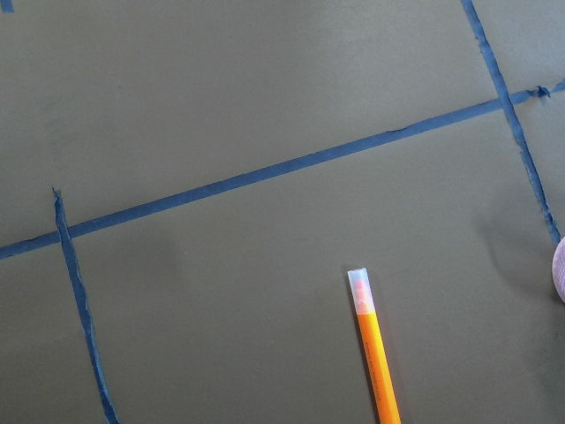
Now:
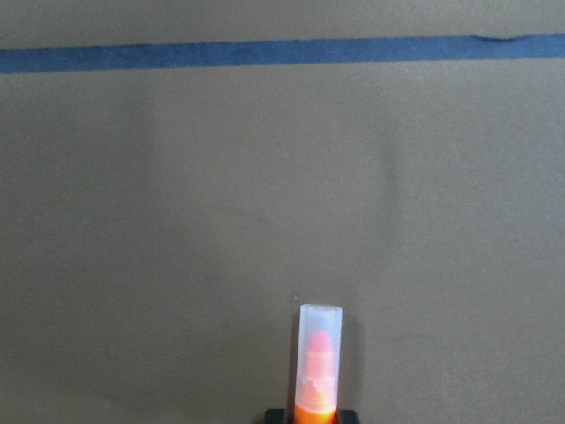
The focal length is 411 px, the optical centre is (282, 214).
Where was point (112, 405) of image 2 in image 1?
[275, 341]
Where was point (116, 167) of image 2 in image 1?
[245, 233]
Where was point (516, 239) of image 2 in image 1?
[431, 217]
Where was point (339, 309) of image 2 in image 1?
[364, 268]
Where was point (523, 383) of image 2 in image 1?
[452, 279]
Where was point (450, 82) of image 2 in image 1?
[383, 155]
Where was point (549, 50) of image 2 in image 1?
[422, 128]
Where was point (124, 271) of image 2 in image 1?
[263, 279]
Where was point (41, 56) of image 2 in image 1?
[195, 192]
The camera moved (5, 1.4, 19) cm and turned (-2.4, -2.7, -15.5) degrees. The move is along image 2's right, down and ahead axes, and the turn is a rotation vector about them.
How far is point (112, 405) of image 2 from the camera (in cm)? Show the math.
Match in image 1: (275, 341)
Lens distortion: small
Corrected for the turn = (275, 341) rotated by (2.4, 2.7, 15.5) degrees = (263, 319)
Shift in x = 263 - 112 = 151 px
Pixels from centre = 263 - 282 = -19 px
Depth = (focal length * move right - pixels from centre * move ahead) / shift = (411 * 5 - (-19) * 19) / 151 = (2055 - (-361)) / 151 = 2416 / 151 = 16.0 cm
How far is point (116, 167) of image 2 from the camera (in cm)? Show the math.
Match in image 1: (245, 233)
Lens distortion: small
Corrected for the turn = (245, 233) rotated by (2.4, 2.7, 15.5) degrees = (263, 208)
Shift in x = 263 - 116 = 147 px
Pixels from centre = 263 - 282 = -19 px
Depth = (focal length * move right - pixels from centre * move ahead) / shift = (411 * 5 - (-19) * 19) / 147 = (2055 - (-361)) / 147 = 2416 / 147 = 16.4 cm
